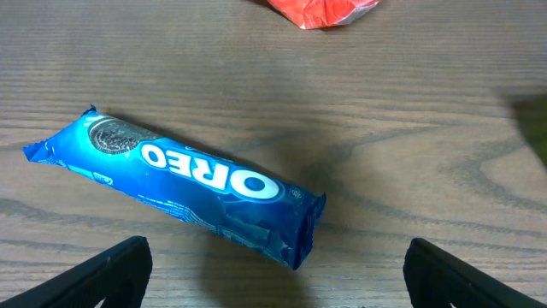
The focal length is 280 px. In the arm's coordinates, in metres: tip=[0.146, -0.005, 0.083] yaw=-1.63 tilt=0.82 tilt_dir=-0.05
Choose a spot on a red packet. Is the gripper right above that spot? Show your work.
Red packet: pixel (314, 14)
Spot straight below the gripper: (274, 255)
Offset right in the picture ≈ 0.033 m
Offset up in the picture ≈ 0.195 m
Picture right, in the arm's axes = (cos(yaw), sin(yaw)) = (cos(-1.63), sin(-1.63)) = (-0.059, -0.998)
Picture up, in the arm's axes = (-sin(yaw), cos(yaw)) = (0.998, -0.059)
Move = offset right × picture right + offset up × picture up = 0.033 × (-0.059, -0.998) + 0.195 × (0.998, -0.059) = (0.193, -0.044) m
Goal = tip + move = (0.146, -0.005) + (0.193, -0.044) = (0.339, -0.049) m
Length of the move = √(0.193² + (-0.044)²) = 0.198 m
Lined up (within 0.02 m)? 0.198 ≥ 0.02, so no
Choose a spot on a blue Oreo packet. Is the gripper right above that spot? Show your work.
Blue Oreo packet: pixel (257, 210)
Spot straight below the gripper: (274, 255)
Offset right in the picture ≈ -0.009 m
Offset up in the picture ≈ 0.024 m
Picture right, in the arm's axes = (cos(yaw), sin(yaw)) = (cos(-1.63), sin(-1.63)) = (-0.059, -0.998)
Picture up, in the arm's axes = (-sin(yaw), cos(yaw)) = (0.998, -0.059)
Move = offset right × picture right + offset up × picture up = -0.009 × (-0.059, -0.998) + 0.024 × (0.998, -0.059) = (0.024, 0.008) m
Goal = tip + move = (0.146, -0.005) + (0.024, 0.008) = (0.170, 0.003) m
Length of the move = √(0.024² + 0.008²) = 0.025 m
Lined up (within 0.02 m)? 0.025 ≥ 0.02, so no
